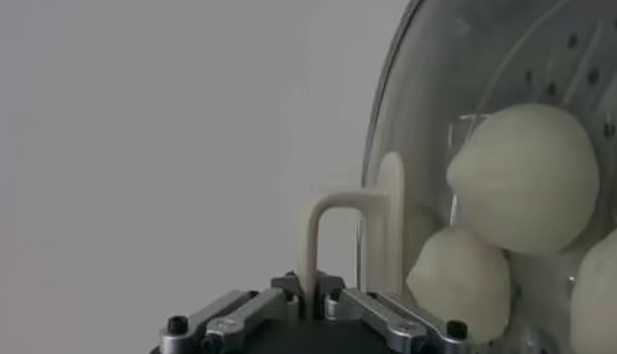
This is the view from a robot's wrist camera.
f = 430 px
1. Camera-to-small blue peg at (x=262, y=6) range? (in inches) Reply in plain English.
This image doesn't seem to have a small blue peg in it.
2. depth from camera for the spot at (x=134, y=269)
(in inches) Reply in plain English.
The depth is 21 inches.
